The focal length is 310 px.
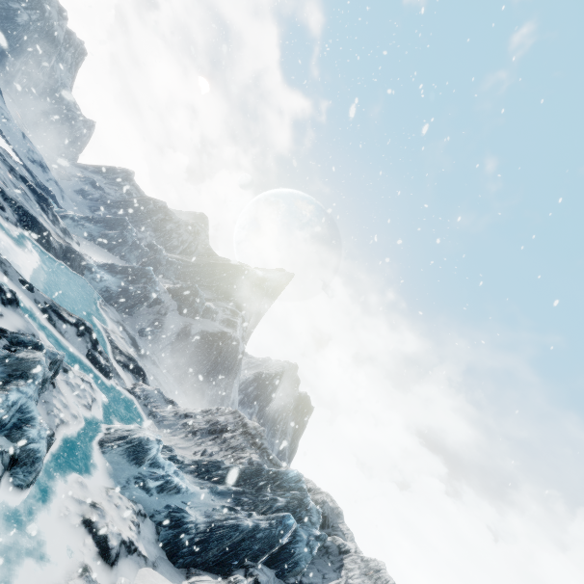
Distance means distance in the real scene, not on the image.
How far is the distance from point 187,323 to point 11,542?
39.3 m

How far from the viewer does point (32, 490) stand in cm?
761

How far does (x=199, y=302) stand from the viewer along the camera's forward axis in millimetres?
47705

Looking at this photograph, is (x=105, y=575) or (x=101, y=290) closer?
(x=105, y=575)

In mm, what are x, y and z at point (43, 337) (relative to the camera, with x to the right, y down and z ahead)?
(-10782, 1990, 13399)

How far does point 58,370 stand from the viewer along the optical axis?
35.5 feet

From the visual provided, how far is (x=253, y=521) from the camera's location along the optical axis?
1255cm

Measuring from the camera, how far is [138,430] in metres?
13.4

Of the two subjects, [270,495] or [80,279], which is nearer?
[270,495]

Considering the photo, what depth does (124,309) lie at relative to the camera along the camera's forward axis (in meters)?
36.3

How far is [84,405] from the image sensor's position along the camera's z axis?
12.4 metres

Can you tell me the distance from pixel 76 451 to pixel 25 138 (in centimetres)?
6890

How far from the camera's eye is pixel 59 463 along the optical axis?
9240 millimetres

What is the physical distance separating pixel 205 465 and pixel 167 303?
105 feet

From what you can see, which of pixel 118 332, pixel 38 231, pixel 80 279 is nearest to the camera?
pixel 38 231

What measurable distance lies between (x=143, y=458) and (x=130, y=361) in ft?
42.3

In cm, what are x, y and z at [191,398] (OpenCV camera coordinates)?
(-1309, 1376, 3962)

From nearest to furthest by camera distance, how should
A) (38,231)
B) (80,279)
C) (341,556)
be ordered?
(341,556)
(38,231)
(80,279)

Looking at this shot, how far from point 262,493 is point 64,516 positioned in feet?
30.8

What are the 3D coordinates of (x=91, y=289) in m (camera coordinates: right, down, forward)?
(-20.99, -0.23, 32.25)

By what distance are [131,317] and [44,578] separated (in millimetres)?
34265

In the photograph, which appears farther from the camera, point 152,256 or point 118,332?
point 152,256

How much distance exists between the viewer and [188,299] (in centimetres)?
4669
